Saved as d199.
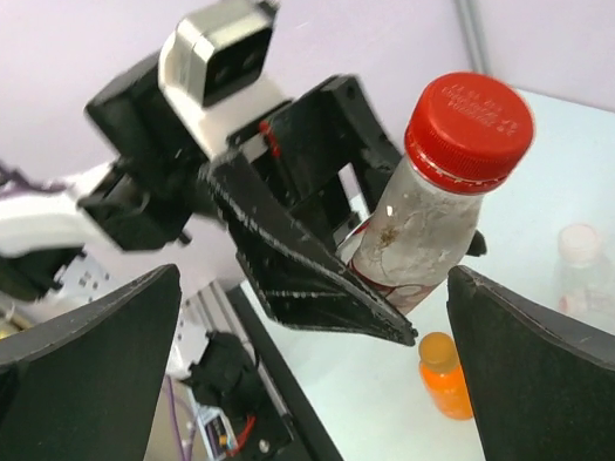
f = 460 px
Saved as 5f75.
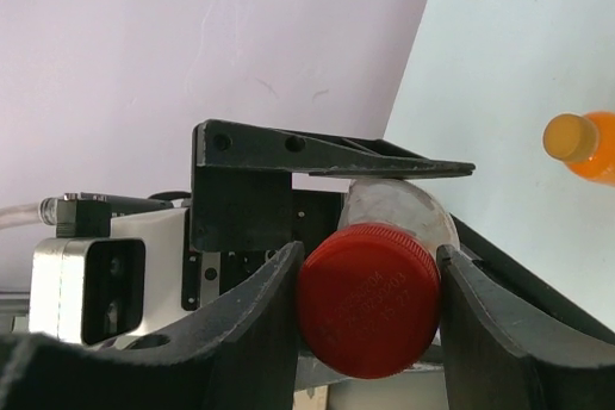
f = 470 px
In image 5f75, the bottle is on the right.
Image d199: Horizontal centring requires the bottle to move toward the left.
